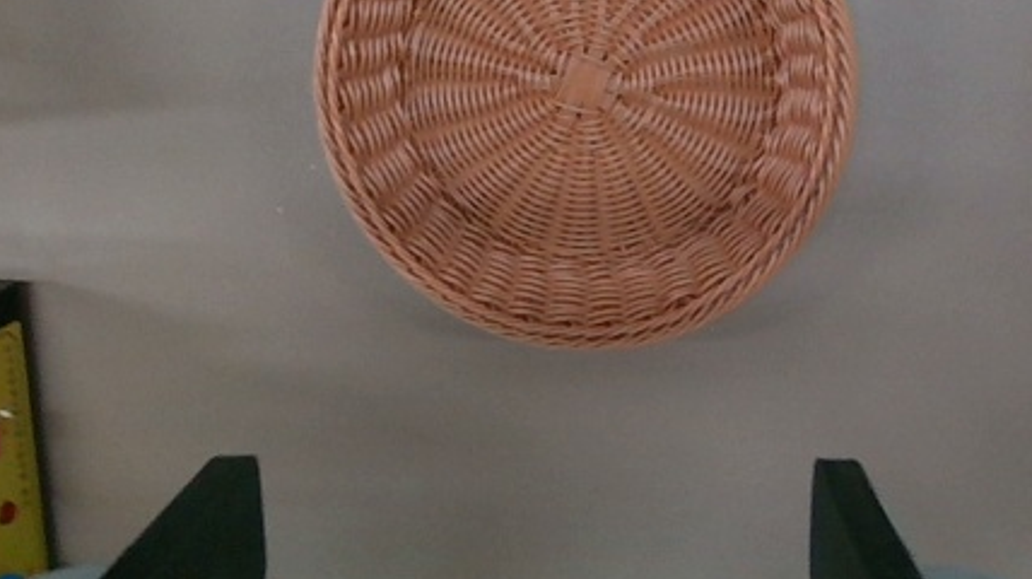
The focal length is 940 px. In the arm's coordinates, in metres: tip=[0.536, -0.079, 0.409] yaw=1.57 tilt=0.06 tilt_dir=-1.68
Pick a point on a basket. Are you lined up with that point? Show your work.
Basket: at (584, 75)
Spot straight below the gripper: (631, 154)
Offset right in the picture ≈ -0.027 m
Offset up in the picture ≈ 0.046 m
Picture right, in the arm's axes = (cos(yaw), sin(yaw)) = (cos(1.57), sin(1.57)) = (0.001, 1.000)
Picture up, in the arm's axes = (-sin(yaw), cos(yaw)) = (-1.000, 0.001)
Move = offset right × picture right + offset up × picture up = -0.027 × (0.001, 1.000) + 0.046 × (-1.000, 0.001) = (-0.046, -0.027) m
New position = tip + move = (0.536, -0.079) + (-0.046, -0.027) = (0.490, -0.106) m
Length of the move = √((-0.046)² + (-0.027)²) = 0.053 m
Lined up (within 0.02 m)? 0.053 ≥ 0.02, so no
